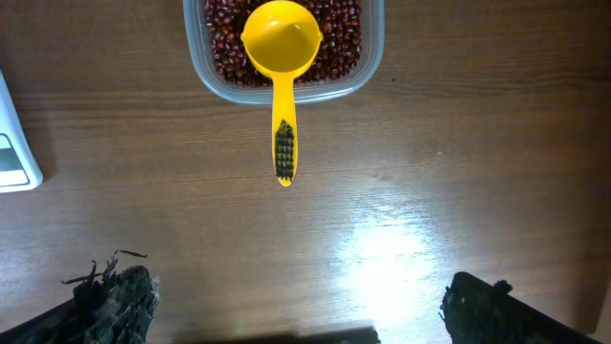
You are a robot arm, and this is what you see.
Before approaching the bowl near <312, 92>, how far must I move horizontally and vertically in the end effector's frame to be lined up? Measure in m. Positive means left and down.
[-0.007, -0.022]

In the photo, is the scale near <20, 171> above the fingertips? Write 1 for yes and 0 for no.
1

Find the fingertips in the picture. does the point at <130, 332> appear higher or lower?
lower

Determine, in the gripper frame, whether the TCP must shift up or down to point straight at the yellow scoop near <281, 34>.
up

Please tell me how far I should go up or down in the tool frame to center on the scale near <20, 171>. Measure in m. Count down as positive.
+0.060

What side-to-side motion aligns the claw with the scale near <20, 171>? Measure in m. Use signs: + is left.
+0.292

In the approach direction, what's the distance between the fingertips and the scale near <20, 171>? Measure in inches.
8.4

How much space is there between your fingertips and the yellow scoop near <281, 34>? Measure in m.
0.239

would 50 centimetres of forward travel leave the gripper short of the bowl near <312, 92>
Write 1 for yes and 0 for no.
0

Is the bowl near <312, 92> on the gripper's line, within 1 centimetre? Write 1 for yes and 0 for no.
0

